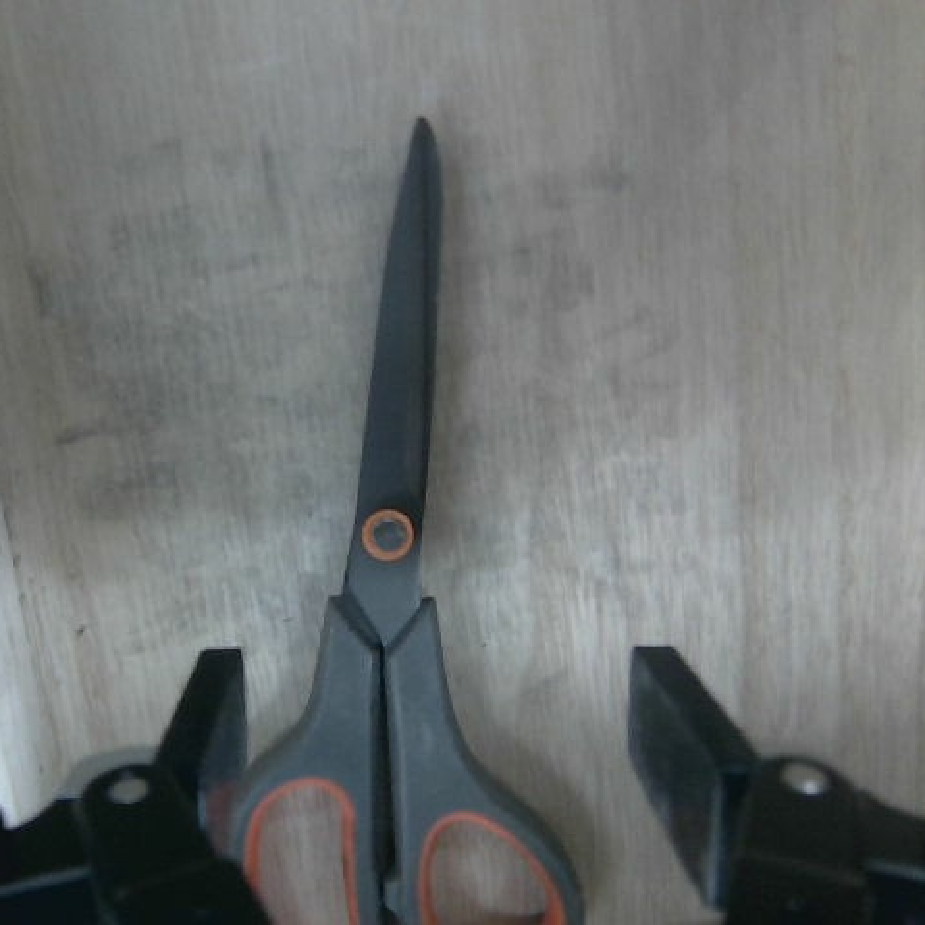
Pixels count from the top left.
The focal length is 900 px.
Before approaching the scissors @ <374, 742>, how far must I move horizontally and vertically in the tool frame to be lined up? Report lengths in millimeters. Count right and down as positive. [-12, 27]
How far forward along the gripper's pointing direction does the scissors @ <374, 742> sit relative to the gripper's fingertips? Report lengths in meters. 0.025
